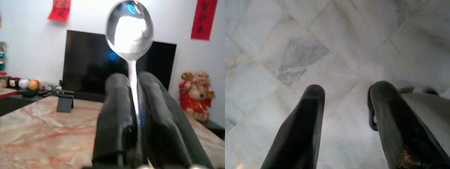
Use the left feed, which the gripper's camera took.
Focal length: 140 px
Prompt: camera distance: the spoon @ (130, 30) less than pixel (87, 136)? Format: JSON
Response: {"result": true}

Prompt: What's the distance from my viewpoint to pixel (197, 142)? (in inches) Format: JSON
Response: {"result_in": 2.6}

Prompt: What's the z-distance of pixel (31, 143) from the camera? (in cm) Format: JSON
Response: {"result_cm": 40.5}

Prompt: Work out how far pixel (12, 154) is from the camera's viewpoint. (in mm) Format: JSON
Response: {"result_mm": 356}

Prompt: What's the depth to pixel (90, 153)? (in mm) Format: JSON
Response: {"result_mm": 398}

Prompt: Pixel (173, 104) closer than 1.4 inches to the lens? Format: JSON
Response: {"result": false}

